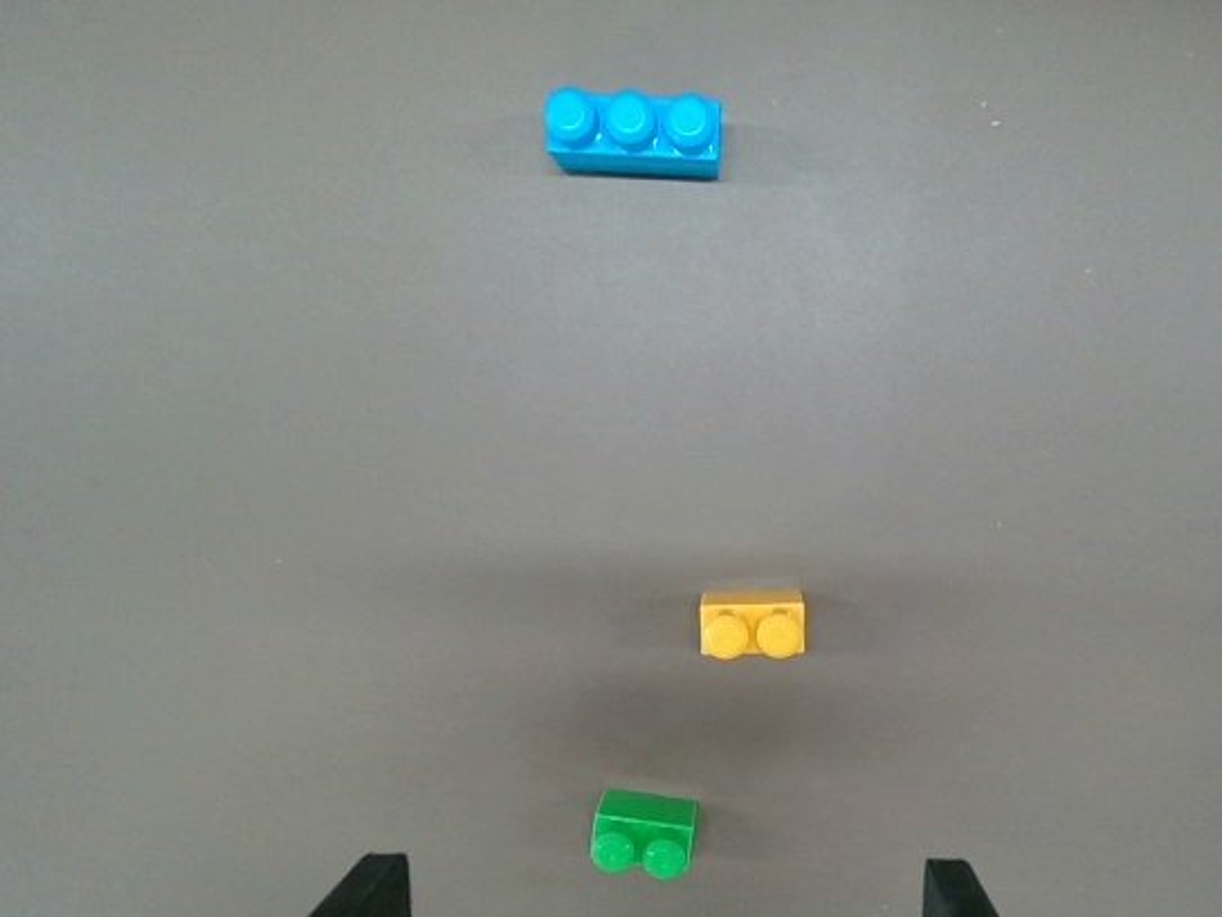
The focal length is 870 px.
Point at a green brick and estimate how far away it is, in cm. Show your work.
Pixel: (641, 830)
Opposite edges: (593, 827), (693, 841)
Size in pixels = sqrt((693 - 593)^2 + (841 - 827)^2) = 101 px
Actual size ≈ 6.2 cm
Depth = focal length * actual size / size in pixels = 870 * 6.2 / 101 = 53.4 cm
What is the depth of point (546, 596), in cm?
55.2
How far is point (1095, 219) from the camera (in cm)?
50.9
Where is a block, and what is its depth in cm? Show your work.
Pixel: (625, 133)
Opposite edges: (546, 130), (719, 136)
Size in pixels = sqrt((719 - 546)^2 + (136 - 130)^2) = 173 px
Actual size ≈ 9.3 cm
Depth = focal length * actual size / size in pixels = 870 * 9.3 / 173 = 46.8 cm
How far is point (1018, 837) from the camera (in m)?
0.58
